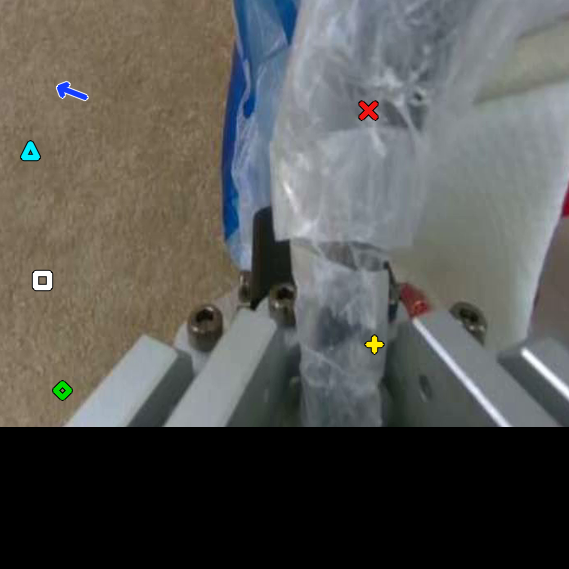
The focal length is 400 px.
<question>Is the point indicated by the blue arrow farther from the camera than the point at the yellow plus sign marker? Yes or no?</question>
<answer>yes</answer>
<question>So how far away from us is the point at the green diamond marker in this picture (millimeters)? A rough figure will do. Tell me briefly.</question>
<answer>About 296 millimeters from the camera.</answer>
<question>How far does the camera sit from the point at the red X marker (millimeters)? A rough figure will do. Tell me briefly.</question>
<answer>97 millimeters from the camera.</answer>
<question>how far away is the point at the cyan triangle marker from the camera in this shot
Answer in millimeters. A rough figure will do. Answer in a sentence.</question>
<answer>It's about 317 millimeters away.</answer>
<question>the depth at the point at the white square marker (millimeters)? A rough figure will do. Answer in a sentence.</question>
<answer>It's about 304 millimeters away.</answer>
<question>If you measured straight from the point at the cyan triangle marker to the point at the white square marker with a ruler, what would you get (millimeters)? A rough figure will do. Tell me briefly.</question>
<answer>Just about 82 millimeters.</answer>
